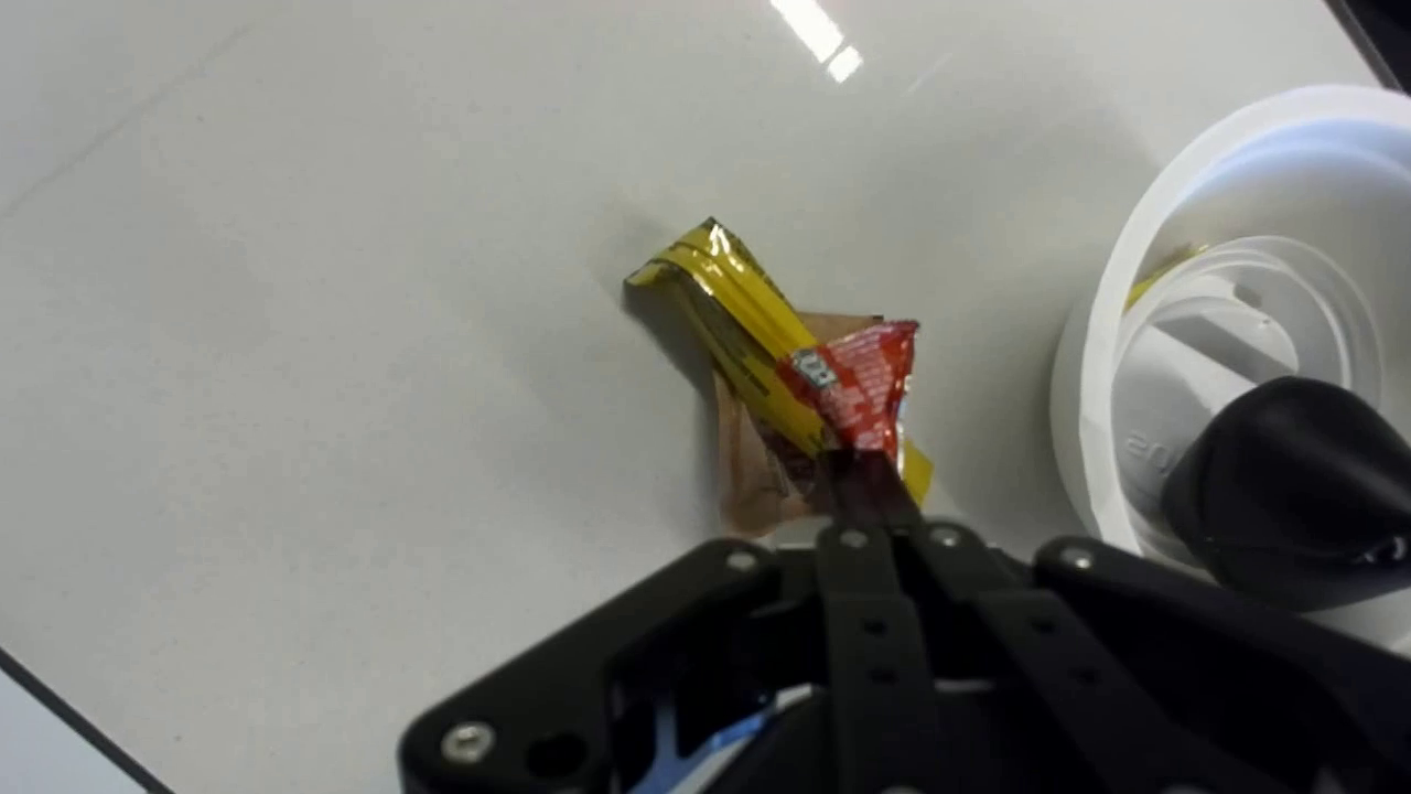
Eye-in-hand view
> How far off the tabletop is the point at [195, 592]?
~0.0 in
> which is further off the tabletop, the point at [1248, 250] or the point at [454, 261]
the point at [1248, 250]
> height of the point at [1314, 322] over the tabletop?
~0.7 in
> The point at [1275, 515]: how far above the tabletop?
~1.6 in
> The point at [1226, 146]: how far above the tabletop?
~2.0 in
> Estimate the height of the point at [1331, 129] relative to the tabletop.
~1.8 in
